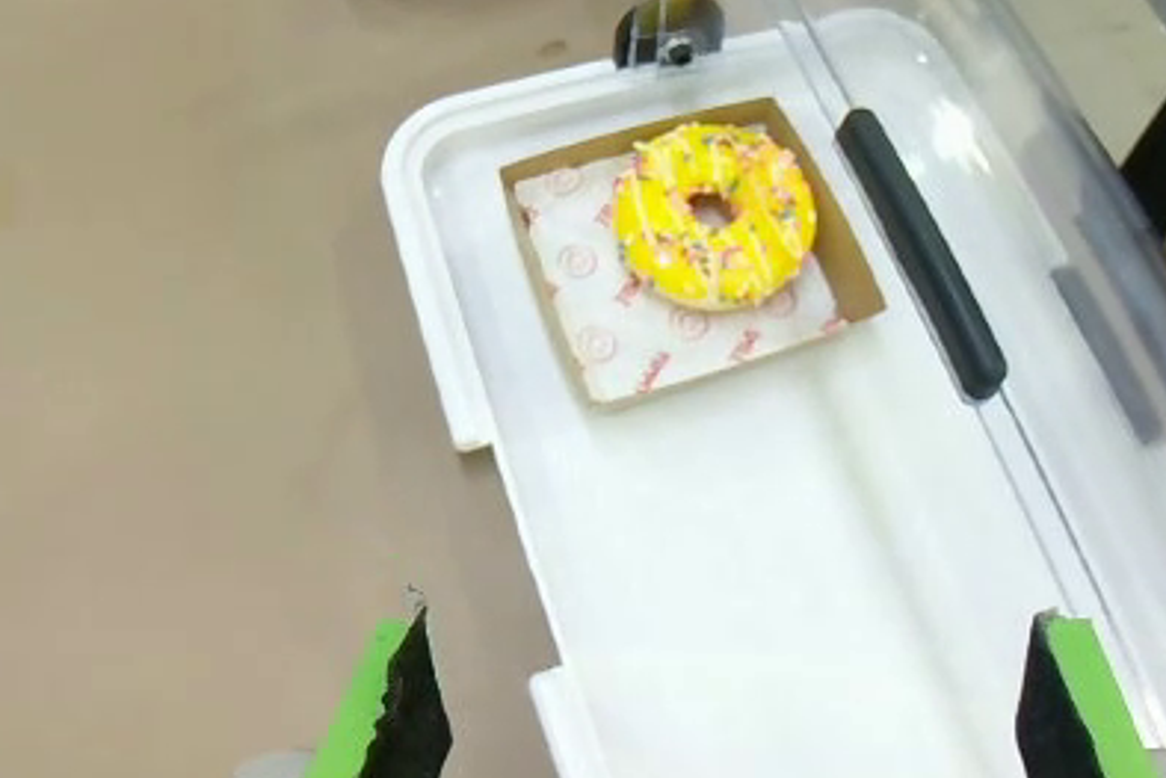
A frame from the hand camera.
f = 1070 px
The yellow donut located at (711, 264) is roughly 3.6 in across.
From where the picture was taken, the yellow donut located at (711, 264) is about 18.9 in away.
